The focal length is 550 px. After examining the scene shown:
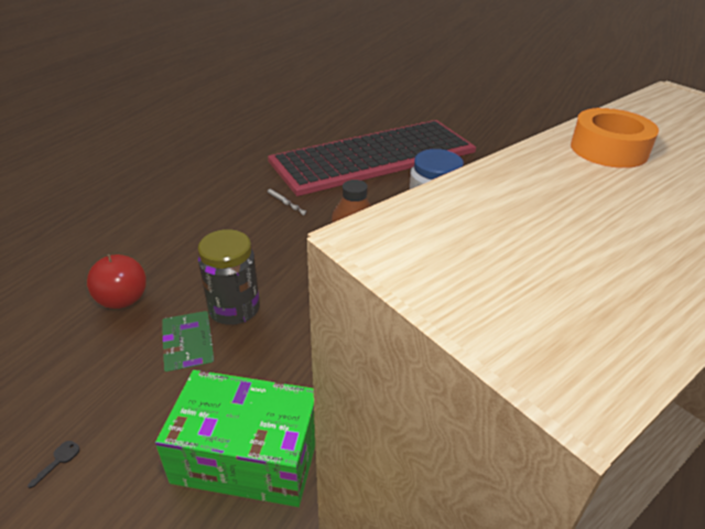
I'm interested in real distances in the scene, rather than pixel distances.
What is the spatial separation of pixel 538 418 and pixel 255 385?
35.5 centimetres

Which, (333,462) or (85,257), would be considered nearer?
(333,462)

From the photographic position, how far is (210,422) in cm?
48.0

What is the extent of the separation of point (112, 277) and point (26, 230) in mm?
264

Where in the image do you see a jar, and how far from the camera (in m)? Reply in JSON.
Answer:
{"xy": [229, 277], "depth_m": 0.613}

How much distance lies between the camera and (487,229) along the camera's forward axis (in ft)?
0.961

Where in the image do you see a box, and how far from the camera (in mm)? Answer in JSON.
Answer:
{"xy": [240, 438], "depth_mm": 468}

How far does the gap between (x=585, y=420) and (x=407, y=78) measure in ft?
4.028

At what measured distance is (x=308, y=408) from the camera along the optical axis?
49.3cm

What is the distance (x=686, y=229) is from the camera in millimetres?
296

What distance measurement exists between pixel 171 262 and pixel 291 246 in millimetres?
166

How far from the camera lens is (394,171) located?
961mm

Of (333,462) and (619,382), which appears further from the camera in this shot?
(333,462)

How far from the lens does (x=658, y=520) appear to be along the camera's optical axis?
1.595 feet

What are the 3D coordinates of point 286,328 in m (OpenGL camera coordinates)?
(-0.079, -0.077, -0.662)

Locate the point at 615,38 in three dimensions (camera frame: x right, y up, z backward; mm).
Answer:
(765, 659, -1607)

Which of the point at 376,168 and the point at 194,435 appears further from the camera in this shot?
the point at 376,168

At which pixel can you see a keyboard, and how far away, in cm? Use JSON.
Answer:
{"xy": [364, 157], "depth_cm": 97.2}

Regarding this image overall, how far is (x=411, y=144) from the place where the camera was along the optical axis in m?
1.011

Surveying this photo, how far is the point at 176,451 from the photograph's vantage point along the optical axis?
466mm

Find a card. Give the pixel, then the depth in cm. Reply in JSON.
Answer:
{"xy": [186, 341], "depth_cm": 64.3}
